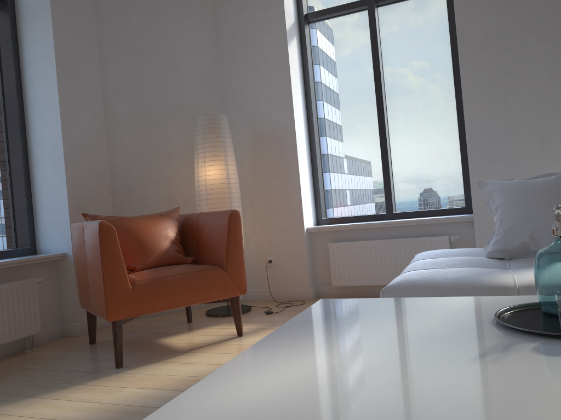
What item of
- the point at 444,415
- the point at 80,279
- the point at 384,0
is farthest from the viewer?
the point at 384,0

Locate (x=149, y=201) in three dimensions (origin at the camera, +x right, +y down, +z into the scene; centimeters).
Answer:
(-108, -7, 398)

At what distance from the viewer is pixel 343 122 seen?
4.34 meters

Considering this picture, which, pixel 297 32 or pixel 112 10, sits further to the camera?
pixel 297 32

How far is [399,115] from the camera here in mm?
4153

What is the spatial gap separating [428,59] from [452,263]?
234 cm

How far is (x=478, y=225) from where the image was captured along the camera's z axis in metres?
3.51

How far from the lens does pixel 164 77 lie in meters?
4.07

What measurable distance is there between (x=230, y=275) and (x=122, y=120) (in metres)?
1.76

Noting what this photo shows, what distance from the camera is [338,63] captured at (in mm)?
4335

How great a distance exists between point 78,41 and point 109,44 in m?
0.29

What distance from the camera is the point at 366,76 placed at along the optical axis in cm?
425

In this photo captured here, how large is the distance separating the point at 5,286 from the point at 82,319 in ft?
2.12

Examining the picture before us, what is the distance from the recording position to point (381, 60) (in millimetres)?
4147

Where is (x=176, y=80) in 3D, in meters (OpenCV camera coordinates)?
(-0.88, -1.10, 4.11)

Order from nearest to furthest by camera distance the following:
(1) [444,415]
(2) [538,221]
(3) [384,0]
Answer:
1. (1) [444,415]
2. (2) [538,221]
3. (3) [384,0]

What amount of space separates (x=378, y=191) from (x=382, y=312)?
9.71 ft

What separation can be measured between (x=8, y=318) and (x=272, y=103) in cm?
249

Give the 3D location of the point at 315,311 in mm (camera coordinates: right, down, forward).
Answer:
(105, 306, 1462)

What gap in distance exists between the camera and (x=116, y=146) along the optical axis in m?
3.90

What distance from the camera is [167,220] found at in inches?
127

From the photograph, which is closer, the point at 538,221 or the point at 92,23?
the point at 538,221

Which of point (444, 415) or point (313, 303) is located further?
point (313, 303)
